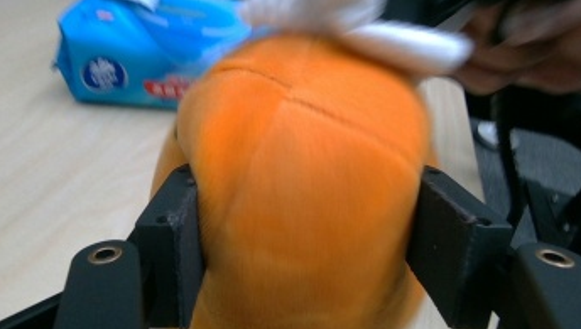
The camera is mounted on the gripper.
> Depth of the spot at pixel (232, 125) from the viewer?
It's about 0.08 m away.
> Is the spot at pixel (321, 125) less than 0.04 m out from the lens?
No.
> Can you see whether the spot at pixel (41, 279) or the spot at pixel (293, 10) is farther from the camera?
The spot at pixel (41, 279) is the farther one.
> So which is further, the spot at pixel (86, 323) or the spot at pixel (539, 157)?
The spot at pixel (539, 157), it's more distant.
> Distance between the spot at pixel (293, 10) and the spot at pixel (507, 64) please
Best guess: 0.13 m.
